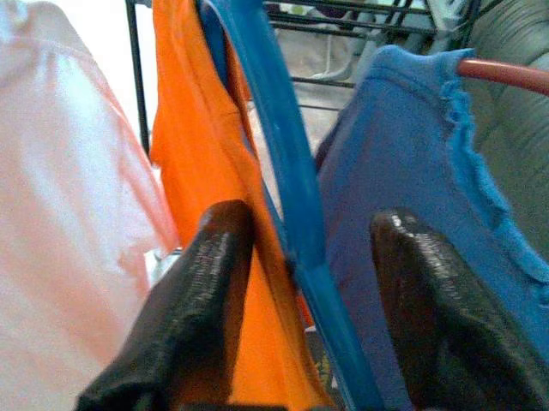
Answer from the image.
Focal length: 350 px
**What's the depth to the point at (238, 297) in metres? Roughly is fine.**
Around 0.07 m.

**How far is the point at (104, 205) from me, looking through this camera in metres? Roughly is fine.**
Around 0.35 m.

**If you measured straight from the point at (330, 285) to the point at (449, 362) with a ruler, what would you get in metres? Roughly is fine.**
Around 0.03 m.

